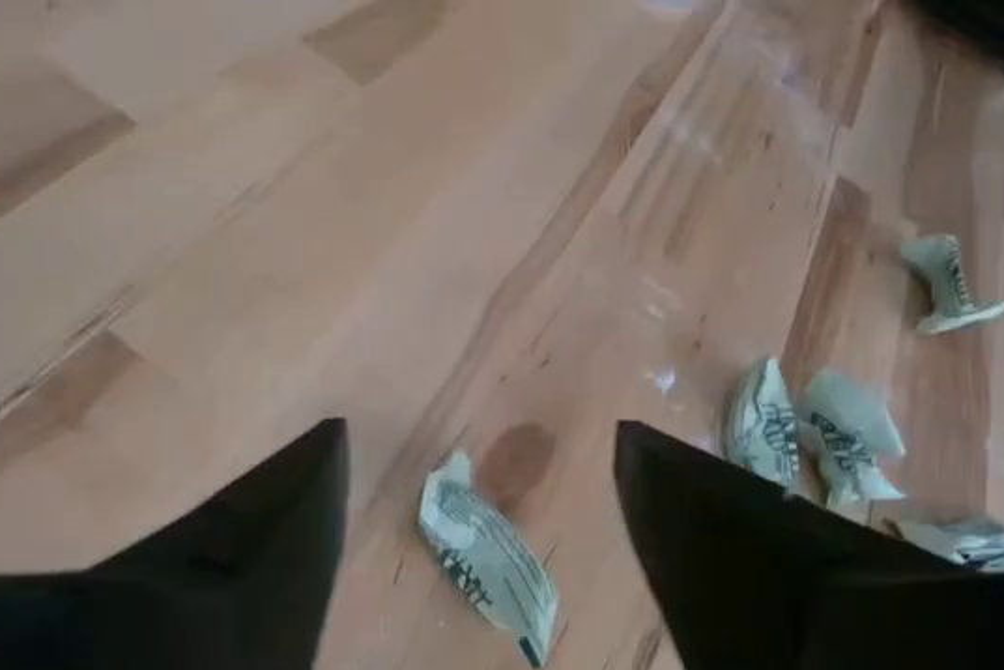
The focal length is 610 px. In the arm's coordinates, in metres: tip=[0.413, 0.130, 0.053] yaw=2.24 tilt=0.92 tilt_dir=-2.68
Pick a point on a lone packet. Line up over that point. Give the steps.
Lone packet: pixel (483, 558)
Where the gripper would land: (415, 519)
Gap right in the picture ~ 0.016 m
Gap up in the picture ~ -0.010 m
Picture right, in the arm's axes = (cos(yaw), sin(yaw)) = (cos(2.24), sin(2.24)) = (-0.620, 0.784)
Picture up, in the arm's axes = (-sin(yaw), cos(yaw)) = (-0.784, -0.620)
Move = gap right * picture right + gap up * picture up = 0.016 * (-0.620, 0.784) + (-0.010) * (-0.784, -0.620) = (-0.002, 0.019) m
Goal = tip + move = (0.413, 0.130) + (-0.002, 0.019) = (0.411, 0.149) m
Distance to move = sqrt((-0.002)**2 + 0.019**2) = 0.019 m
Already lined up (within 0.02 m)? 0.019 < 0.02, so yes
